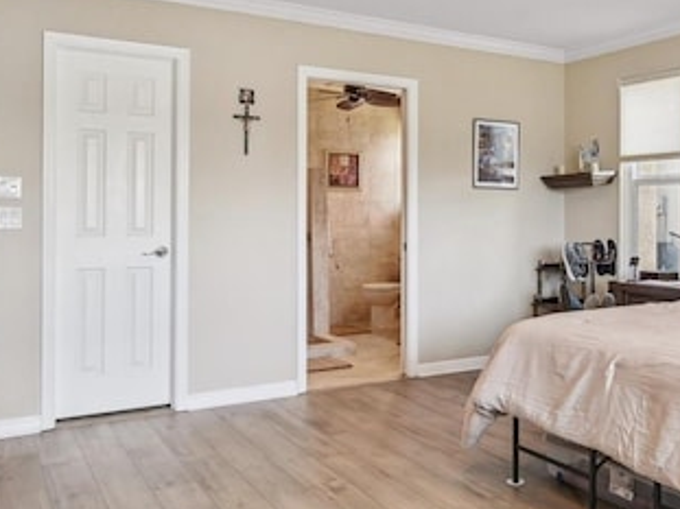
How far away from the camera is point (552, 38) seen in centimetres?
541

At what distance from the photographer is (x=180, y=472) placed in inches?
143

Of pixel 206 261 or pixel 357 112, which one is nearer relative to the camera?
pixel 206 261

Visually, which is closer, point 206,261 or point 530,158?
point 206,261

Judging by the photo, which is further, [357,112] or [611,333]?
[357,112]

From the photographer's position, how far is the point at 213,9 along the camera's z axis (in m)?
4.66

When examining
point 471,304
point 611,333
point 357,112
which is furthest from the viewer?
point 357,112

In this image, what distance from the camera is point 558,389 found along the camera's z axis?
113 inches

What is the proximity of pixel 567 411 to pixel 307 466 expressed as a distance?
1.37 meters

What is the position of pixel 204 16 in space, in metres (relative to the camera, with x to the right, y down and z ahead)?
(-0.82, -1.49, 4.65)

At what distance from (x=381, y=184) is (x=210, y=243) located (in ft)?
11.7

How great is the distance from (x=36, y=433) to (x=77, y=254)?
0.99 meters

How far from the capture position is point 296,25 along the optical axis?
4.89 m

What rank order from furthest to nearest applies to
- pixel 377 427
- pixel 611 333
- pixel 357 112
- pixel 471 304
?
pixel 357 112 → pixel 471 304 → pixel 377 427 → pixel 611 333

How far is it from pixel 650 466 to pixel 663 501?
22.7 inches

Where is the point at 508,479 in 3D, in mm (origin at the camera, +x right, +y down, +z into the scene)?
(771, 1018, 3336)

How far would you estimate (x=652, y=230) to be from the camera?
5.16m

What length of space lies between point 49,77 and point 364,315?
4376mm

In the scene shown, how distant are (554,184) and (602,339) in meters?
3.19

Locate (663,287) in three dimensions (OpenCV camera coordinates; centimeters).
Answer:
(204, 21, 439)

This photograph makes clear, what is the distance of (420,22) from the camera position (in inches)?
202

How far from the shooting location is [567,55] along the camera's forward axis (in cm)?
583

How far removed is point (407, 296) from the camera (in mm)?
5449
